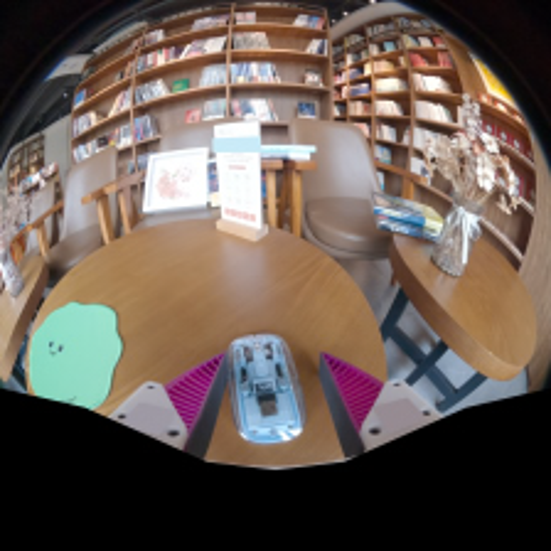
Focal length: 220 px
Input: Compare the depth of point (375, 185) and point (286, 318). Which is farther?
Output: point (375, 185)
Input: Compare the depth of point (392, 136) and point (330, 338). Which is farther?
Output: point (392, 136)
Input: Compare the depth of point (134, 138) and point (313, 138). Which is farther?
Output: point (134, 138)
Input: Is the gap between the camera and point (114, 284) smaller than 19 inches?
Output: yes
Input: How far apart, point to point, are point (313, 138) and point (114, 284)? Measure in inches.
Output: approx. 39.2 inches
